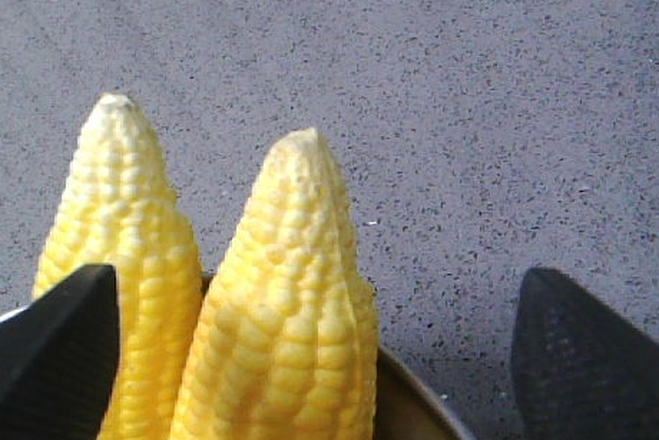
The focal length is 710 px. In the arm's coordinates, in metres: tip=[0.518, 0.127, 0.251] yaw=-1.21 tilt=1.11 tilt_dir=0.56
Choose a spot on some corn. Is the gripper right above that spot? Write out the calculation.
Corn: at (272, 422)
Where the gripper would land: (376, 390)
Offset right in the picture: about -0.019 m
Offset up in the picture: about -0.007 m
Picture right, in the arm's axes = (cos(yaw), sin(yaw)) = (cos(-1.21), sin(-1.21)) = (0.353, -0.936)
Picture up, in the arm's axes = (-sin(yaw), cos(yaw)) = (0.936, 0.353)
Move = offset right * picture right + offset up * picture up = -0.019 * (0.353, -0.936) + (-0.007) * (0.936, 0.353) = (-0.013, 0.015) m
New position = tip + move = (0.518, 0.127) + (-0.013, 0.015) = (0.505, 0.142) m
Distance to move = sqrt((-0.013)^2 + 0.015^2) = 0.01985 m
Lined up (within 0.02 m)? 0.01985 < 0.02, so yes
